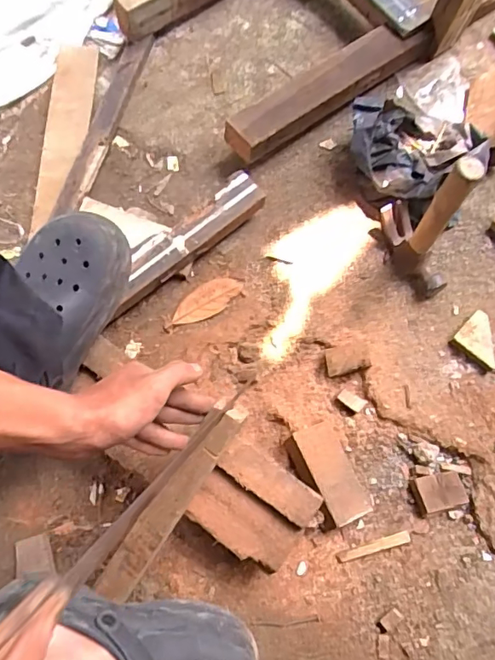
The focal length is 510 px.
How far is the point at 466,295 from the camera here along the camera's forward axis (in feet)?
2.289

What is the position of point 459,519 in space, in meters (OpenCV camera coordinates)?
(0.254, 0.227, 0.607)

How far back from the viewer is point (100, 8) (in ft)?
2.773

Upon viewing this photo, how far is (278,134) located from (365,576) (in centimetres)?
58.0

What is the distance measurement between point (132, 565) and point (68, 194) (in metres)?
0.509

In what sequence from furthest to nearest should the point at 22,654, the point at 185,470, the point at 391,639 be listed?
the point at 391,639, the point at 185,470, the point at 22,654

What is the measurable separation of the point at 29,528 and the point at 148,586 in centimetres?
16.2

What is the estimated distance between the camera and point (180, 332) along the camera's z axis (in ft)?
2.257

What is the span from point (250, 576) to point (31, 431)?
0.355 m

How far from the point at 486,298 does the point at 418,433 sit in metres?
0.209

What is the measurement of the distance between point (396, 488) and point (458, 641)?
6.79 inches

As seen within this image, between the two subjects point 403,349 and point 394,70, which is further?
point 394,70

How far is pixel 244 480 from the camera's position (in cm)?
53.2

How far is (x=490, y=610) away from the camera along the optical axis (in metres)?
0.562

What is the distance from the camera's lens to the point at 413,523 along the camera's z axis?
0.608 metres

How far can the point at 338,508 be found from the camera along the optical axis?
588mm

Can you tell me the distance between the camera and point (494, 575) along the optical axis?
0.577 metres

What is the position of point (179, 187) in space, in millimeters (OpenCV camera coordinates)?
(-100, -210, 762)

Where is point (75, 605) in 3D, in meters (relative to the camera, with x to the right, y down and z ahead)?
(-0.157, 0.252, 0.458)

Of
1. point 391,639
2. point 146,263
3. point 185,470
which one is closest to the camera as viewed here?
point 185,470

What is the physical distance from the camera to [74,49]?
82.3 cm

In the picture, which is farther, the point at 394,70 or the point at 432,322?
the point at 394,70

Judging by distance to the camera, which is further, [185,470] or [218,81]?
[218,81]
